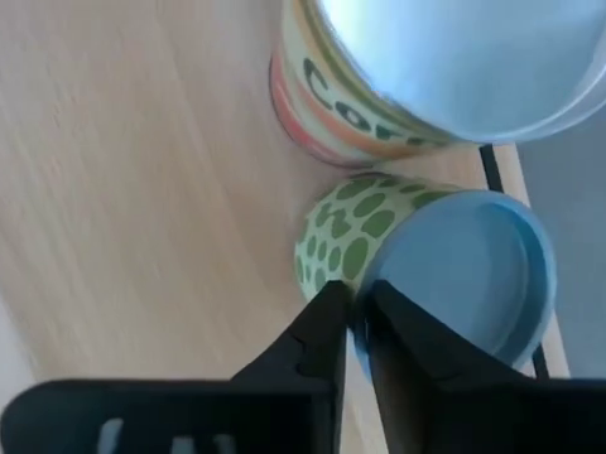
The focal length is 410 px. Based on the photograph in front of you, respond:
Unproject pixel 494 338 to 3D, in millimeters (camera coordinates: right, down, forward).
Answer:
(60, 35, 126)

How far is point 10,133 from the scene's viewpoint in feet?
0.490

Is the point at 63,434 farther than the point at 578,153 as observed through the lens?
No

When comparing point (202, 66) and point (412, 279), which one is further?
point (202, 66)

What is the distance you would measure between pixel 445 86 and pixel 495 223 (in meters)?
0.060

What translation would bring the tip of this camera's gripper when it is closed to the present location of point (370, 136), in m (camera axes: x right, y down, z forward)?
(0.003, -0.041, -0.010)

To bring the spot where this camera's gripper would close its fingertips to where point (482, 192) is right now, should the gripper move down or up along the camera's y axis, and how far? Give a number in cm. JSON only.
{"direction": "up", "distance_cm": 2.9}

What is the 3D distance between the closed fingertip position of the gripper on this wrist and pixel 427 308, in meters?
0.026

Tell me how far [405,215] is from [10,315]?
0.486ft

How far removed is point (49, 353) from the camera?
0.513 feet

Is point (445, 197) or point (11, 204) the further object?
point (11, 204)

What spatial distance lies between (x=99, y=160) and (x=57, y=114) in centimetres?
2.2

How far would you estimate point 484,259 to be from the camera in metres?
0.120

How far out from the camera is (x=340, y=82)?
80 mm

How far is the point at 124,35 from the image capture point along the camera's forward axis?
15.3cm

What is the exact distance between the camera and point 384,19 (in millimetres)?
69

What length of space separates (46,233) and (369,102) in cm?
13.4

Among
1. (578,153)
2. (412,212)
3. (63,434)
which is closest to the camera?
(63,434)

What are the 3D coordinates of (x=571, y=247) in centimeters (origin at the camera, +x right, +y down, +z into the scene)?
(59.5, 4.6, 88.7)

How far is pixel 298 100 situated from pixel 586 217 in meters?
0.999

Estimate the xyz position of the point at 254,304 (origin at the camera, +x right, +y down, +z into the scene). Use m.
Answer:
(-0.020, 0.032, 0.167)

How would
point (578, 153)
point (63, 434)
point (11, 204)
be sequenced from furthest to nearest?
point (578, 153) → point (11, 204) → point (63, 434)

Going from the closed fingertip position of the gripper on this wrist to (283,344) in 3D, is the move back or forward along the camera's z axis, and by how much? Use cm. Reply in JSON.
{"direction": "back", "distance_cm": 4.0}

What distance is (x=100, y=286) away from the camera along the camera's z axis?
0.157 meters

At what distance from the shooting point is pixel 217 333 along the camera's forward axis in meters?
0.165

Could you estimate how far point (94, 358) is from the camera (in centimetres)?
15.9

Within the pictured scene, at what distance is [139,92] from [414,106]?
120 millimetres
